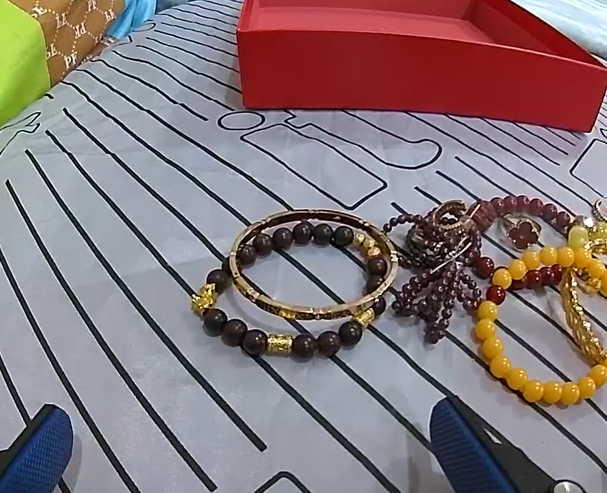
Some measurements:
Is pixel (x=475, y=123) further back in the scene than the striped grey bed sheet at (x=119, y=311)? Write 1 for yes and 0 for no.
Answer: 1
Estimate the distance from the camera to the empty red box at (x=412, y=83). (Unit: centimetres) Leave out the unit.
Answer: 23.5
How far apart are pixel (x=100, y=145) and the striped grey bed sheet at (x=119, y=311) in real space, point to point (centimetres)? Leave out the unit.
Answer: 11.9
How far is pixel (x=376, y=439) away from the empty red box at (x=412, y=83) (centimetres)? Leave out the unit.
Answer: 19.3
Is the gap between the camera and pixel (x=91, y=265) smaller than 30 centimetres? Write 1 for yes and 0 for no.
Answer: 1
